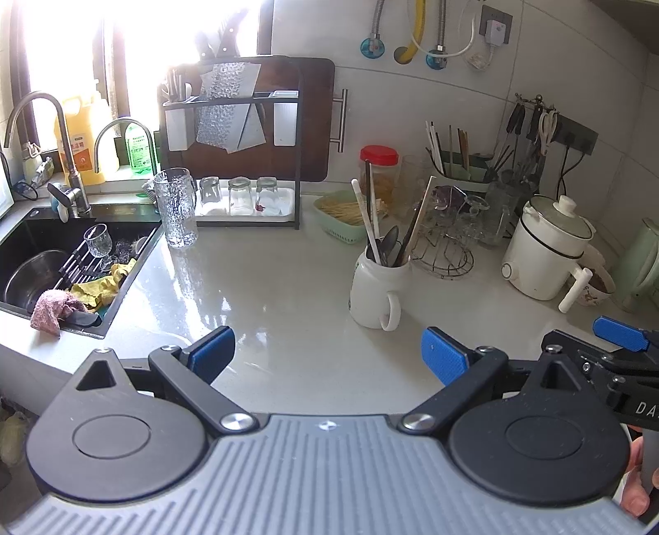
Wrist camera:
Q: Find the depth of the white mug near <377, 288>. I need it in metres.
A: 0.450 metres.
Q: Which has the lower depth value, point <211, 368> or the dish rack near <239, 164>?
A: Point <211, 368>.
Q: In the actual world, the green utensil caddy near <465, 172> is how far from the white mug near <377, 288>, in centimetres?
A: 45.9 centimetres.
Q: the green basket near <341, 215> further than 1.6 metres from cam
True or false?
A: False.
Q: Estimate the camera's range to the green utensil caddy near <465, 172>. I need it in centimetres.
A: 70.7 centimetres.
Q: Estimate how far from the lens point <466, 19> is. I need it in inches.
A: 20.6 inches.
